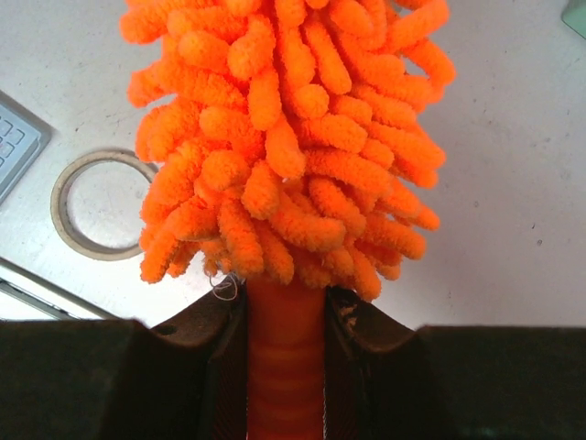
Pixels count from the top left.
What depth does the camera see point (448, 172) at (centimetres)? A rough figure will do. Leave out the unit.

34

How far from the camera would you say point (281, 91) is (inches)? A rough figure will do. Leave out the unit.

4

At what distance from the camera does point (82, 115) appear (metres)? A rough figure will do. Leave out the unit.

0.30

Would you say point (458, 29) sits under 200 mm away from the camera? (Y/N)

N

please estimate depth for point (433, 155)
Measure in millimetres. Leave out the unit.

102

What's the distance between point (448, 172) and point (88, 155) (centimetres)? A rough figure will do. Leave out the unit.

32

